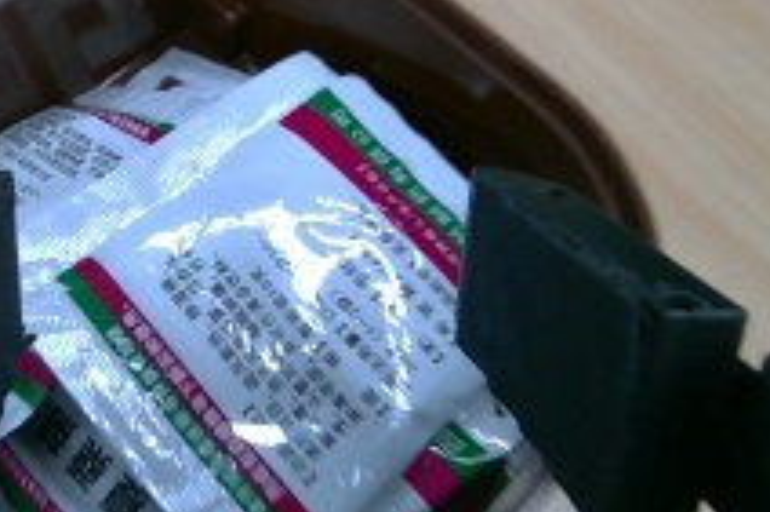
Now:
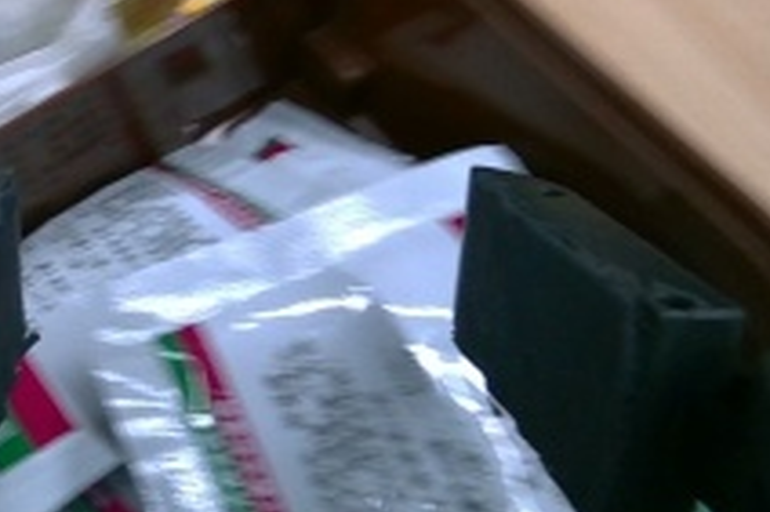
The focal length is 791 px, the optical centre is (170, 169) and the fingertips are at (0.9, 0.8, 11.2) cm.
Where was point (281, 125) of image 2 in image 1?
[175, 67]
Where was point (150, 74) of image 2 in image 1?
[54, 25]
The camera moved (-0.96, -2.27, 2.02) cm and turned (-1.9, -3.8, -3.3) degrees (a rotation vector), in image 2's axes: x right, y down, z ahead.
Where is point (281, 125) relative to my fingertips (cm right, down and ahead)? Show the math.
Match in image 1: (175, 67)
Lens distortion: small
With the camera's turn undone = (175, 67) rotated by (1.9, 3.8, 3.3) degrees = (234, 42)
Disparity in y = 42 - 125 = -83 px
Pixels from centre = 42 - 169 = -127 px
Depth = (focal length · move down - pixels from centre · move ahead) / disparity = (791 · (-2.27) - (-127) · 2.02) / (-83) = (-1795.57 - (-256.54)) / (-83) = -1539.03 / (-83) = 18.5 cm
Right of the camera = (x - centre x) · depth / focal length = (281 - 170) · 18.5 / 791 = 2.6 cm
Down from the camera = (y - centre y) · depth / focal length = (125 - 169) · 18.5 / 791 = -1.0 cm
Offset = (right, down, depth) - fingertips = (2.6, -1.0, 18.5) - (0.9, 0.8, 11.2) = (1.7, -1.8, 7.3) cm
Between the fingers? no
